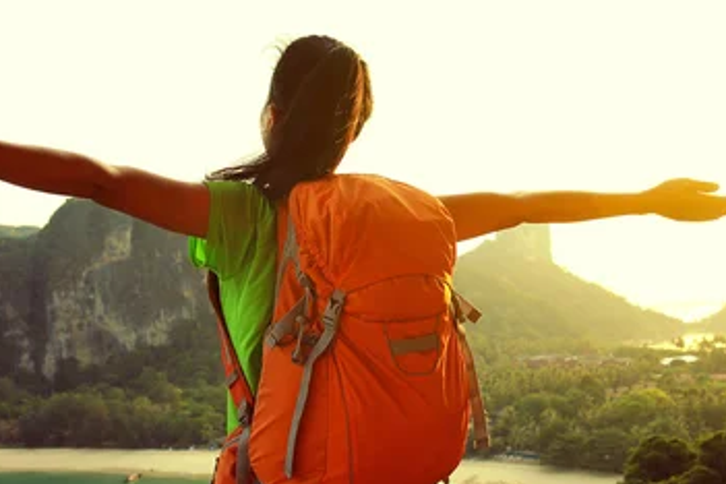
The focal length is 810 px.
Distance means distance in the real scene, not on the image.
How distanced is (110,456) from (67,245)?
2575cm

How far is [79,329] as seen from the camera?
197 feet

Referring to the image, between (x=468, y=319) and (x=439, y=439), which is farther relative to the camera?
(x=468, y=319)

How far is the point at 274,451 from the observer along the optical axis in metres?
1.01

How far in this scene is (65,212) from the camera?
64.5m

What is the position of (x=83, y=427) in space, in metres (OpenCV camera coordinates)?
(-15.41, 10.20, 43.87)

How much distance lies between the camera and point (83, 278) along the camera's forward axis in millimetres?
61059

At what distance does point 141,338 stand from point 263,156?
62.4 meters

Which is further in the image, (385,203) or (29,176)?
(385,203)

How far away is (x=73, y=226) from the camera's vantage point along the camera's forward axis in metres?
62.4

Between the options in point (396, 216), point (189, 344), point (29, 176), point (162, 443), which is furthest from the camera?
point (189, 344)

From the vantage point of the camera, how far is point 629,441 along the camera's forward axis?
1236 inches

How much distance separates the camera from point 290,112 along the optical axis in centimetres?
113

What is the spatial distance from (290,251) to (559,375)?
43.9 m

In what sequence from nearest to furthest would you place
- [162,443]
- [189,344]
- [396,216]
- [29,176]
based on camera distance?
[29,176] < [396,216] < [162,443] < [189,344]

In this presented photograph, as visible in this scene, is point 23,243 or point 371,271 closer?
point 371,271

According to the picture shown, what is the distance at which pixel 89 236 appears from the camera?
2437 inches

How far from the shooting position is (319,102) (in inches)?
44.4

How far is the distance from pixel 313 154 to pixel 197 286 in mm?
64588

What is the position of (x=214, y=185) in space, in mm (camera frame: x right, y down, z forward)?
(-195, -74, 1059)

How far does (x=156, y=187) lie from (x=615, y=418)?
3548cm

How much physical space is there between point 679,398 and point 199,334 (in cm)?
3719

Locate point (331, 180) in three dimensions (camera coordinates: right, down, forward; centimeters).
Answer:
(-4, -8, 111)
